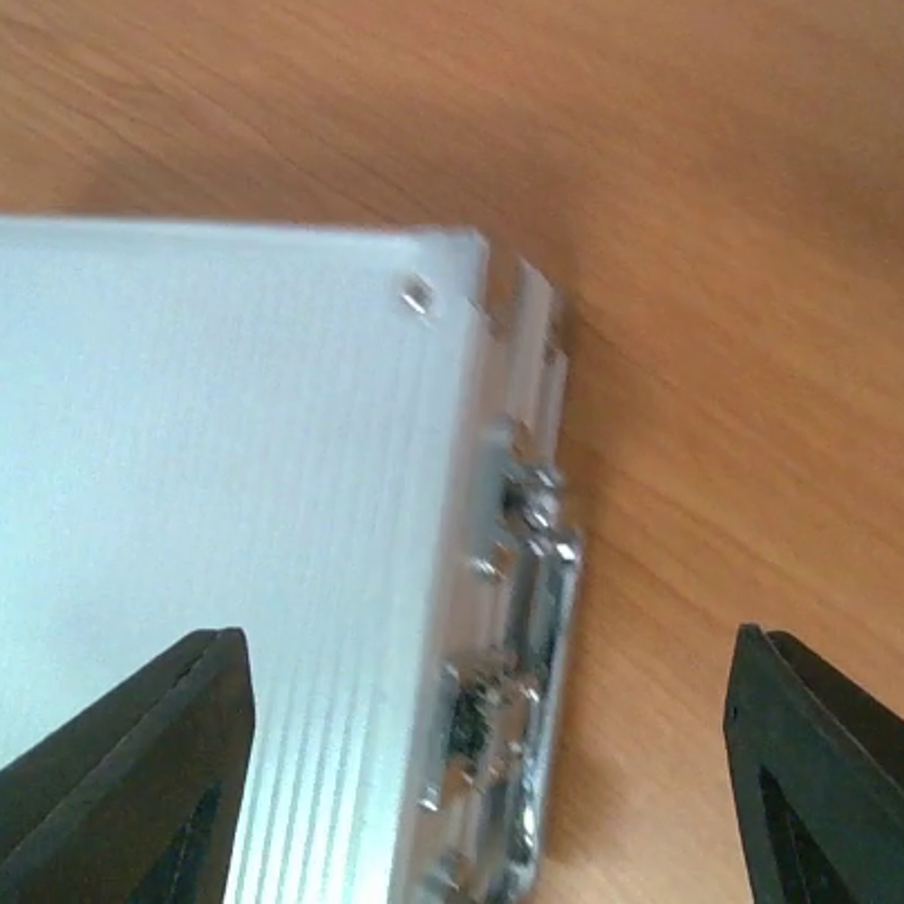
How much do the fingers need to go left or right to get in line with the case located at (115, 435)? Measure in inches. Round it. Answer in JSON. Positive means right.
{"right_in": -4}
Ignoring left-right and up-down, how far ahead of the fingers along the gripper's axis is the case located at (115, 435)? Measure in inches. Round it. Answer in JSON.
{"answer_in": 4}
